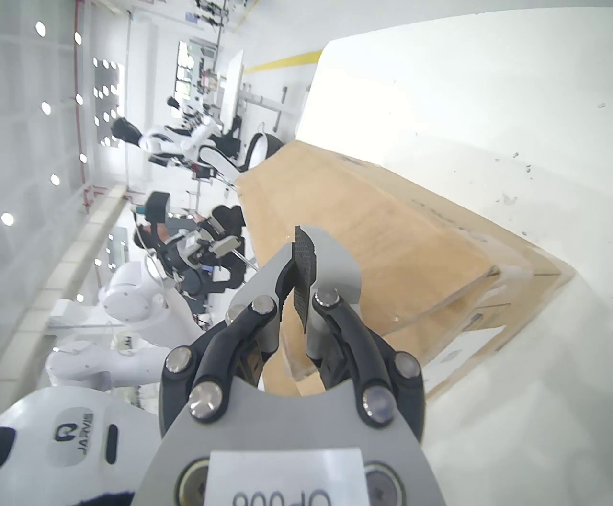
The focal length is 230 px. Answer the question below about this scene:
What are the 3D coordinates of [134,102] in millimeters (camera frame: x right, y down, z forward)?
(-4088, -3713, 5661)

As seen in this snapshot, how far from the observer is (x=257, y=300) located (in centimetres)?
8.7

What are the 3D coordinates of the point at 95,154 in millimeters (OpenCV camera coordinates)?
(-5203, -2446, 5815)

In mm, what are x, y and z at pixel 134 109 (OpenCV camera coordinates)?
(-4115, -3575, 5714)

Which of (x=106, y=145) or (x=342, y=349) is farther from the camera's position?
(x=106, y=145)

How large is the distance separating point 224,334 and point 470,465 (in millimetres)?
358

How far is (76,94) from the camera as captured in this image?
5.163 meters

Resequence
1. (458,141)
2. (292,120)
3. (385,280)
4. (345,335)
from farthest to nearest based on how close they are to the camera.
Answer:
(292,120)
(458,141)
(385,280)
(345,335)

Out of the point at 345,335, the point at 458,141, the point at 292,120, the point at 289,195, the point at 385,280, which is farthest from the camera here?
the point at 292,120

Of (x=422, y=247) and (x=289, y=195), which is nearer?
(x=422, y=247)

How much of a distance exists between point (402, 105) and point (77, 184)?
7957 millimetres

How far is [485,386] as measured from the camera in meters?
0.236

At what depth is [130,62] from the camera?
5.250 meters

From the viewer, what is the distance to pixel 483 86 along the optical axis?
244mm

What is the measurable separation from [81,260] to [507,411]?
711.6 centimetres

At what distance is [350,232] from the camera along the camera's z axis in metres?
0.160

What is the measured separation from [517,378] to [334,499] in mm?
286

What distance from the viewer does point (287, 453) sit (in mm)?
49

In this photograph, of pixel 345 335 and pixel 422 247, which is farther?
pixel 422 247

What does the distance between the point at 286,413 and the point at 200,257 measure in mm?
396

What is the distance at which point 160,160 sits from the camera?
6.853 ft

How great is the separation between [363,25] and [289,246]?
6.368ft

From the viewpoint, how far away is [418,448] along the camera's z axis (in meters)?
0.050
